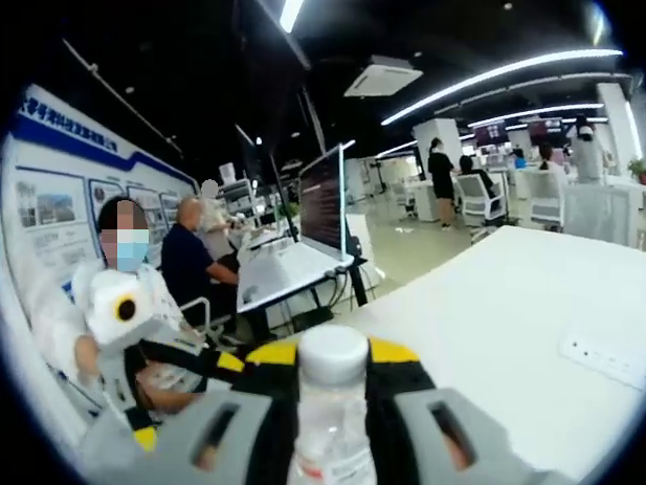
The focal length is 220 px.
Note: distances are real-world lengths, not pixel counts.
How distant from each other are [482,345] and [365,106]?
472.8cm

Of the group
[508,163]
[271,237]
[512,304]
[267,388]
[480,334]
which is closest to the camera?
[267,388]

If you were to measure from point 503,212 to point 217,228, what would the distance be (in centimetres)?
329.6

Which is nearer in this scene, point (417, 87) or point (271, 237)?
point (271, 237)

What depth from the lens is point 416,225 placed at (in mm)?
4011

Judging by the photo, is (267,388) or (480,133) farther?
(480,133)

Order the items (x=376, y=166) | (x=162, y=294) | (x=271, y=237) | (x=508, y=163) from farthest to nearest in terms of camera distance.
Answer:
1. (x=376, y=166)
2. (x=508, y=163)
3. (x=271, y=237)
4. (x=162, y=294)

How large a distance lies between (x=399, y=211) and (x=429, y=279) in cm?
447.9

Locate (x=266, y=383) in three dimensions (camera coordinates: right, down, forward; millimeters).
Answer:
(-21, 50, 65)

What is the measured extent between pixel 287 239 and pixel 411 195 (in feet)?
11.775

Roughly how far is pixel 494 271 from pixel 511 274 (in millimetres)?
55

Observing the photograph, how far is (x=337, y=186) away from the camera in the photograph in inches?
17.32

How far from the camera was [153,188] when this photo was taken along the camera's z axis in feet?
8.363

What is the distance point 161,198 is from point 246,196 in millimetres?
2169

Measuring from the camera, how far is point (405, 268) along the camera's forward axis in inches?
95.81

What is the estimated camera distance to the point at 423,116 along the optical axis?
183.80 inches

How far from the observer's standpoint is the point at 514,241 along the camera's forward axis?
22.41 inches

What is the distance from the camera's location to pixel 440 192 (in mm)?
3059

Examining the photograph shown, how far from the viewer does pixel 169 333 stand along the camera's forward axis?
17.0cm

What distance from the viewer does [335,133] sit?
4935 millimetres

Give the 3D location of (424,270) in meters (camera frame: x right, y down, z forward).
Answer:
(1.123, 0.312, 2.231)

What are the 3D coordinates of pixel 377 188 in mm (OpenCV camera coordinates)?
(1380, -1391, 5345)

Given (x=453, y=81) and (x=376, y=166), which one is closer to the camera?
(x=453, y=81)
